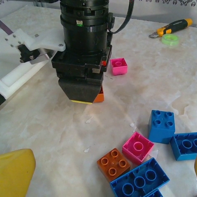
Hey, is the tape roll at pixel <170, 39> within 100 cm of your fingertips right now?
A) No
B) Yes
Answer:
B)
